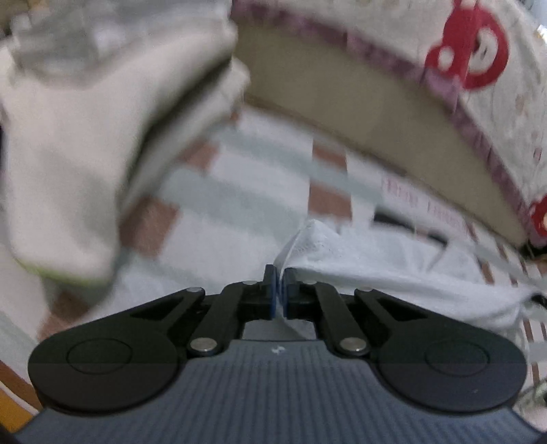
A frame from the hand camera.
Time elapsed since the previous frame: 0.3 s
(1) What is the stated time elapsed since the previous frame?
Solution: The stated elapsed time is 0.3 s.
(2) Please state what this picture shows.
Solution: The picture shows a black gripper at a pale, crumpled piece of fabric lying on a surface with a checked pattern.
(3) depth of the point at (140, 27)
Solution: Roughly 130 mm.
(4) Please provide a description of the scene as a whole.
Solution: A black two-sided gripper occupies the bottom of the view, with light grey or white fabric bunched between and beyond its tips. The fabric rests on a pale surface patterned with brownish squares. A large pale, soft-looking item stands on the left, and a light item with a red design is partly visible at the upper right.
(5) What's the distance to the point at (430, 135) from the camera position?
Solution: Roughly 456 mm.
(6) How far does the camera sit from the checked mat at (239, 191)?
Solution: Roughly 298 mm.
